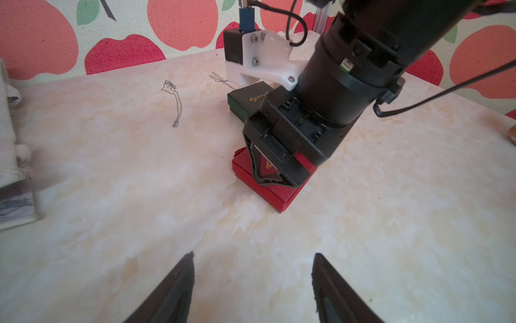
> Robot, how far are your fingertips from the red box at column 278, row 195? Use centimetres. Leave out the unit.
10.9
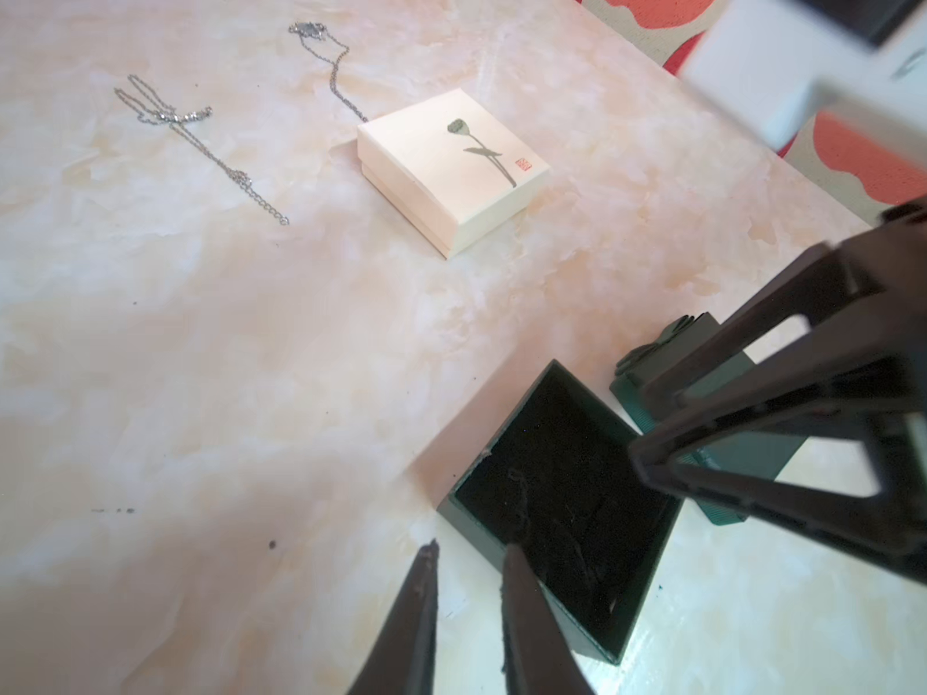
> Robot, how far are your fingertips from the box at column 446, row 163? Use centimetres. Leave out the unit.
20.4
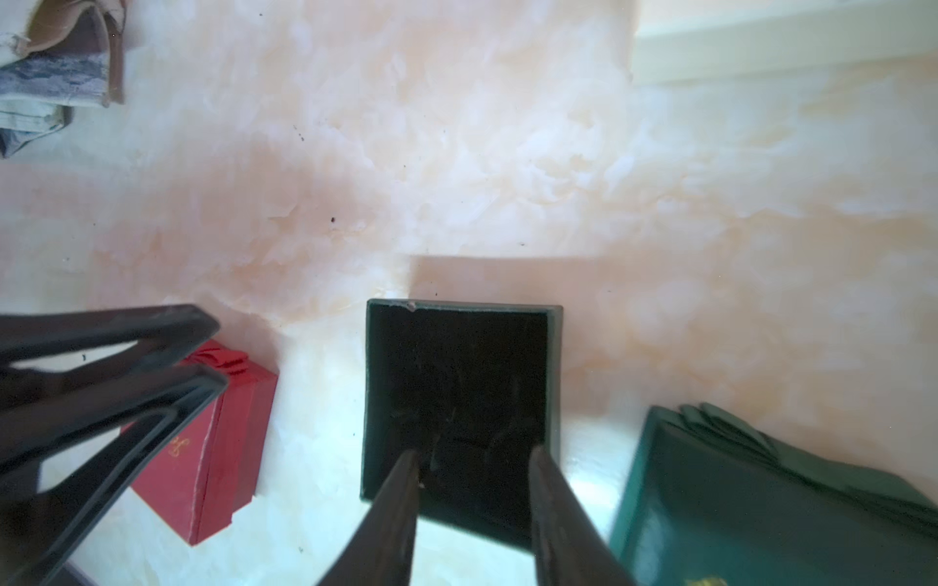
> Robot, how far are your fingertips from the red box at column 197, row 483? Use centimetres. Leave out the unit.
17.0
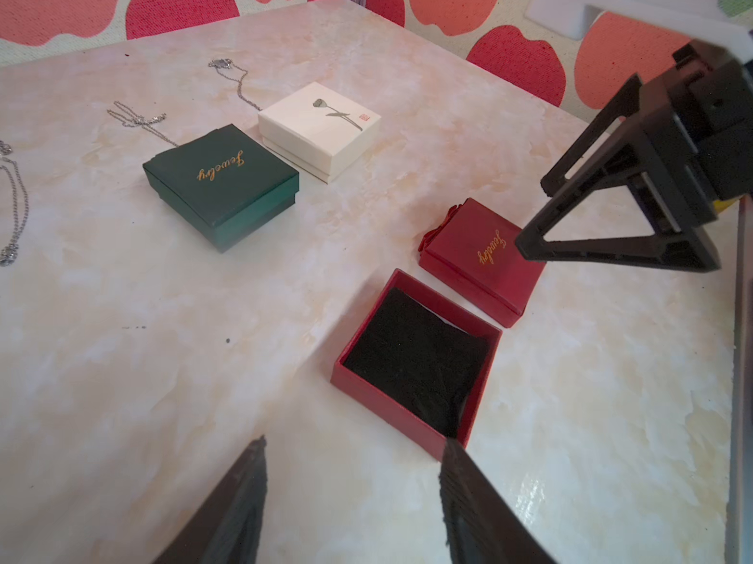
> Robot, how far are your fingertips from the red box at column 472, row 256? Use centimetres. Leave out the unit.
19.9
